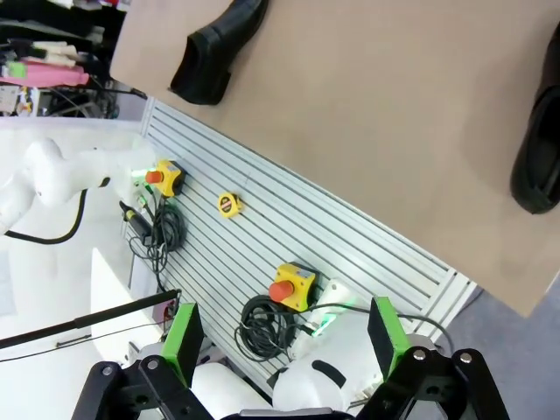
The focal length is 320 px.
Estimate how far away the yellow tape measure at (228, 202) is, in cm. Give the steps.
Real size: about 6.1 cm
Edge pixels: (224, 193), (235, 215)
Size in pixels = sqrt((235 - 224)^2 + (215 - 193)^2) = 25 px
Distance = focal length * real size / size in pixels = 320 * 6.1 / 25 = 78.1 cm
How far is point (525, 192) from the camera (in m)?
0.250
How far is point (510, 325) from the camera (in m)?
1.022
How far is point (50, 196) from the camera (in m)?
0.652
